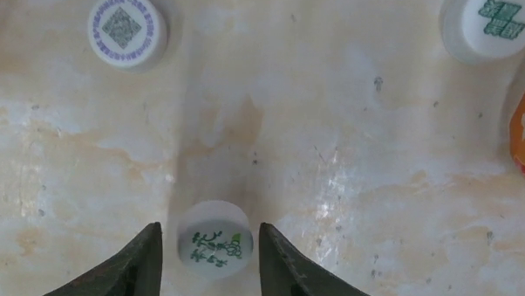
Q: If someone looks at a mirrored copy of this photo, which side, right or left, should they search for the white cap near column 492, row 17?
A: Left.
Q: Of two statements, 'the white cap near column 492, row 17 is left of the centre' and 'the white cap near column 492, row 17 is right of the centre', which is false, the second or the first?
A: The first.
